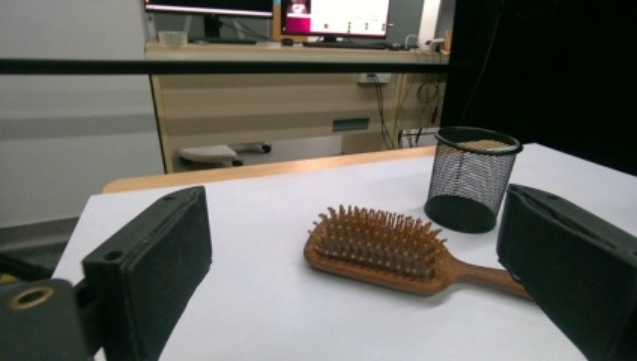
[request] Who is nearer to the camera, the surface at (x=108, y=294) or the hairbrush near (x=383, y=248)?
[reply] the surface at (x=108, y=294)
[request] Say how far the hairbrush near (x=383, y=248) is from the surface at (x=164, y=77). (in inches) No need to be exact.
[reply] 51 inches
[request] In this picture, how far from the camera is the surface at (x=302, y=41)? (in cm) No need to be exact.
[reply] 178 centimetres
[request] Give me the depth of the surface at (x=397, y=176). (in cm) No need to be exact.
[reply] 50 centimetres
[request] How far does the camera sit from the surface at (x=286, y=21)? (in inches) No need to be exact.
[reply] 67 inches
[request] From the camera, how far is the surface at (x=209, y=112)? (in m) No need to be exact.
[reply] 1.42 metres
